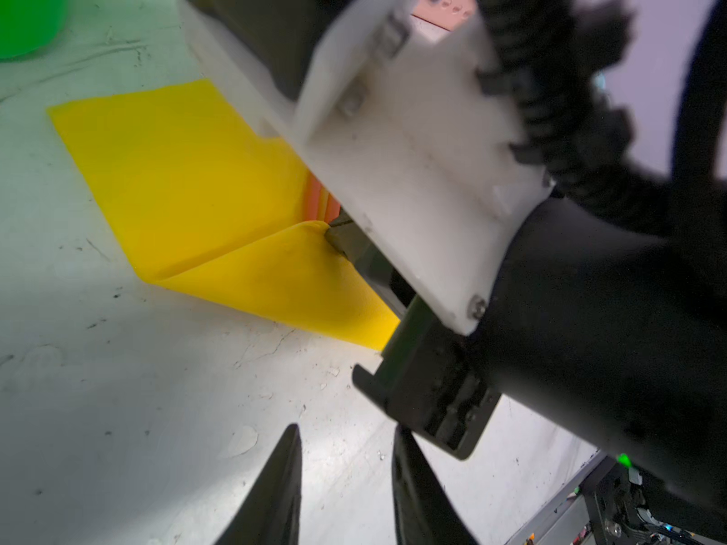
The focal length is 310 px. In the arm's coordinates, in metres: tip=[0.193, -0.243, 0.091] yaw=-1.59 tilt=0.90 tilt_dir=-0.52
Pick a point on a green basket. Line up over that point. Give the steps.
Green basket: at (24, 31)
Where the gripper would land: (272, 415)
Offset right in the image: about -0.120 m
Offset up in the image: about 0.149 m
Image right, in the arm's axes = (cos(yaw), sin(yaw)) = (cos(-1.59), sin(-1.59)) = (-0.019, -1.000)
Image up, in the arm's axes = (-sin(yaw), cos(yaw)) = (1.000, -0.019)
Move = offset right * image right + offset up * image up = -0.120 * (-0.019, -1.000) + 0.149 * (1.000, -0.019) = (0.151, 0.117) m
Goal = tip + move = (0.193, -0.243) + (0.151, 0.117) = (0.344, -0.126) m
Length of the move = sqrt(0.151^2 + 0.117^2) = 0.191 m
Lined up already (within 0.02 m)? 0.191 >= 0.02, so no
